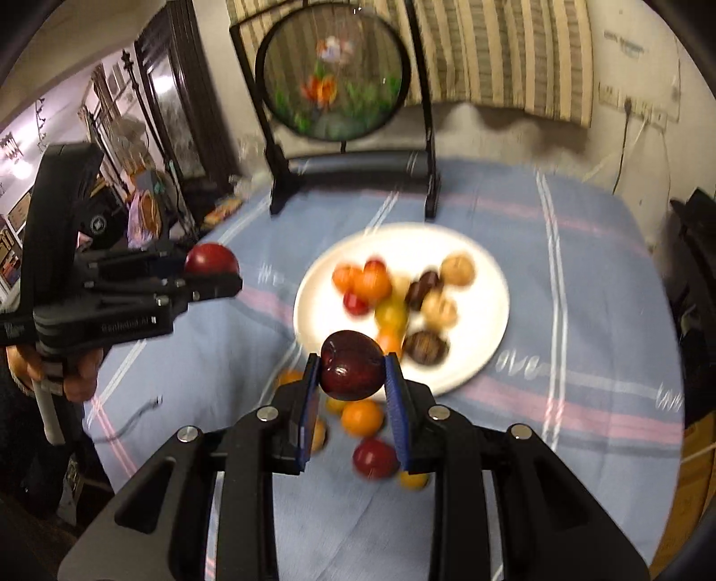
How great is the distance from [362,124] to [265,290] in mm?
339

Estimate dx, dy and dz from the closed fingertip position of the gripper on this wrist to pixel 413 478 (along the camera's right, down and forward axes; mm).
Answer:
(50, 124, 64)

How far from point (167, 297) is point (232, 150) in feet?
5.62

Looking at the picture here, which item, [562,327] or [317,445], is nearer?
[317,445]

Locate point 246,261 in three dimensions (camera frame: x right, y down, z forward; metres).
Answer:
(-0.198, -0.056, 0.478)

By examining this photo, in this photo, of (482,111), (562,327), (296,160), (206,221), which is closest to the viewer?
(562,327)

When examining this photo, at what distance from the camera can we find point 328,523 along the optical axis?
0.613ft

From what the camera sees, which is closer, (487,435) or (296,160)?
(487,435)

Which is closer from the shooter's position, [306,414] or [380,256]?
[306,414]

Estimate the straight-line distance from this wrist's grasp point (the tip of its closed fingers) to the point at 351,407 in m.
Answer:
0.14

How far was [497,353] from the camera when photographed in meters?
0.27

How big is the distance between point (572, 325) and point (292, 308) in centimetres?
37.1

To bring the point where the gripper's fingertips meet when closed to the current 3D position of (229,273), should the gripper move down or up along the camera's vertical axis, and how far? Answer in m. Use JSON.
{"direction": "up", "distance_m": 0.049}

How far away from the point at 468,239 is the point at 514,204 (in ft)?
0.45

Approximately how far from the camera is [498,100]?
0.66 metres

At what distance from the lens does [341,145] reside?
0.48 m

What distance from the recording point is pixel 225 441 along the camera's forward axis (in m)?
0.06

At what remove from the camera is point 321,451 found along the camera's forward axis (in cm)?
24.3

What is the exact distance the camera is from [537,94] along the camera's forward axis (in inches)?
20.88

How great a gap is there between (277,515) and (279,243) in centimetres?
43.2

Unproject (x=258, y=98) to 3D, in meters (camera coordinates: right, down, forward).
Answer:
(-0.197, -0.396, 0.436)

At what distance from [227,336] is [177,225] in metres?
2.06

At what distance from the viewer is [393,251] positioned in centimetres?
39.5

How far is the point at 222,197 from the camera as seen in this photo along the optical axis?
4.803 ft

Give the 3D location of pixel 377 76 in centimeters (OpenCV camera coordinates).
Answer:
(3.8, -35.8, 35.4)

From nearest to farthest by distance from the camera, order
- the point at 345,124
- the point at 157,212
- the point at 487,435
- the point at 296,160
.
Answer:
the point at 487,435
the point at 345,124
the point at 296,160
the point at 157,212

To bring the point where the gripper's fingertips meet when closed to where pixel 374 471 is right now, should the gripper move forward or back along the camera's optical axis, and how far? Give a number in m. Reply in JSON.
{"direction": "forward", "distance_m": 0.069}
